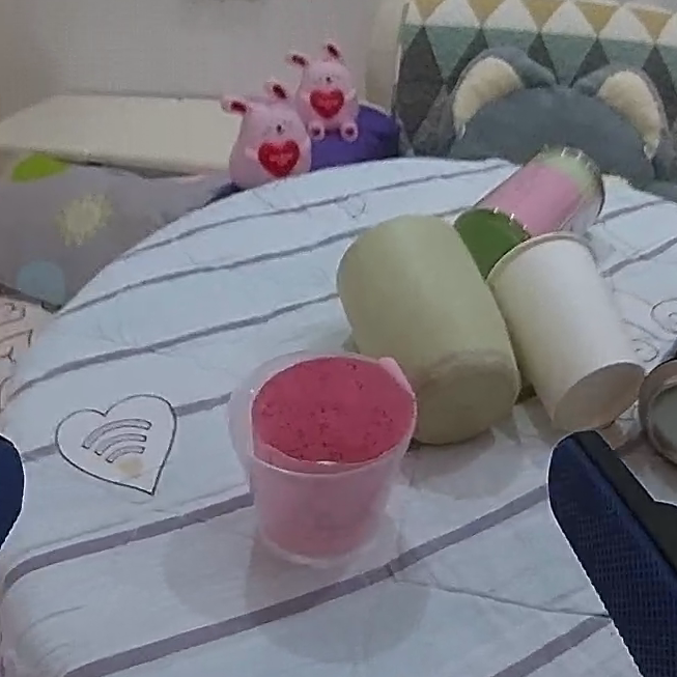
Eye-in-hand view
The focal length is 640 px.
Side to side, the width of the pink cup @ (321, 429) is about 5.8 cm.
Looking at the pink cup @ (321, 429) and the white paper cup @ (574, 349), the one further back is the white paper cup.
